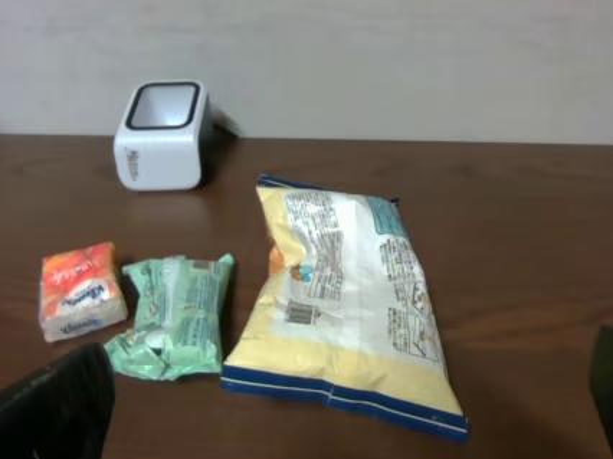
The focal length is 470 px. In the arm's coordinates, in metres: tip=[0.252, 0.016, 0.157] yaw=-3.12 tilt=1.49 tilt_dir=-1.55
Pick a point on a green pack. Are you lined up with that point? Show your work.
Green pack: pixel (167, 348)
Spot straight below the gripper: below the image
Gap right in the image ≈ -0.106 m
Gap up in the image ≈ 0.133 m
Image right, in the arm's axes = (cos(yaw), sin(yaw)) = (cos(-3.12), sin(-3.12)) = (-1.000, -0.022)
Image up, in the arm's axes = (-sin(yaw), cos(yaw)) = (0.022, -1.000)
Move = gap right × image right + gap up × image up = -0.106 × (-1.000, -0.022) + 0.133 × (0.022, -1.000) = (0.109, -0.131) m
Goal = tip + move = (0.252, 0.016) + (0.109, -0.131) = (0.361, -0.115) m
Length of the move = √(0.109² + (-0.131)²) = 0.170 m
Lined up (within 0.02 m)? 0.170 ≥ 0.02, so no
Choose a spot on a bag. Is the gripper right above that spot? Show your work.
Bag: pixel (340, 344)
Spot straight below the gripper: below the image
Gap right in the image ≈ -0.003 m
Gap up in the image ≈ 0.113 m
Image right, in the arm's axes = (cos(yaw), sin(yaw)) = (cos(-3.12), sin(-3.12)) = (-1.000, -0.022)
Image up, in the arm's axes = (-sin(yaw), cos(yaw)) = (0.022, -1.000)
Move = gap right × image right + gap up × image up = -0.003 × (-1.000, -0.022) + 0.113 × (0.022, -1.000) = (0.005, -0.113) m
Goal = tip + move = (0.252, 0.016) + (0.005, -0.113) = (0.257, -0.097) m
Length of the move = √(0.005² + (-0.113)²) = 0.113 m
Lined up (within 0.02 m)? 0.113 ≥ 0.02, so no
